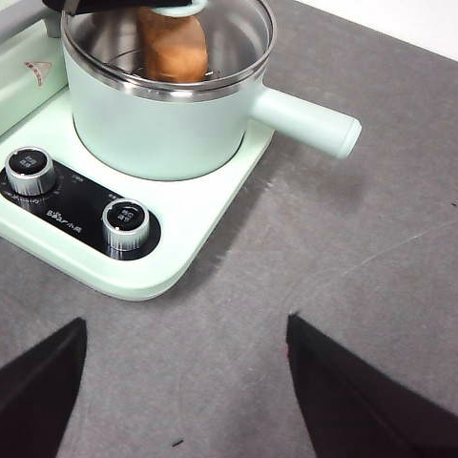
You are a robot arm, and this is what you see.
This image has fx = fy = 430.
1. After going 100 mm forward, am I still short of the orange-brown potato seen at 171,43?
yep
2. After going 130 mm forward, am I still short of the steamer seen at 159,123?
yep
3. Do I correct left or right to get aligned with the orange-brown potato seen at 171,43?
The orange-brown potato seen at 171,43? left.
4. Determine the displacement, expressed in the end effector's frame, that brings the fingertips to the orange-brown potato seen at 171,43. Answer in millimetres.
The gripper should go 11 mm left, 84 mm up and 242 mm forward.
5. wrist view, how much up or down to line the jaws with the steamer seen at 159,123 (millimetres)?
Jog 32 mm up.
